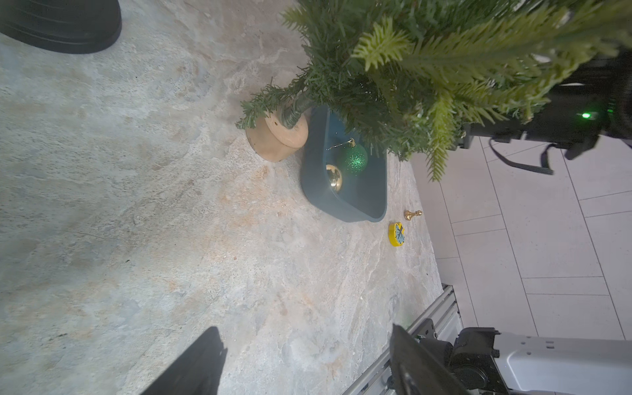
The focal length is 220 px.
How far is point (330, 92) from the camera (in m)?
0.189
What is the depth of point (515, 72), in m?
0.114
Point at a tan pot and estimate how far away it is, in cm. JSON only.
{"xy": [275, 142], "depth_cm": 28.8}
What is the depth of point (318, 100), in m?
0.210
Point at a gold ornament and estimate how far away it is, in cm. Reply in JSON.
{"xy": [334, 173], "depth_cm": 33.9}
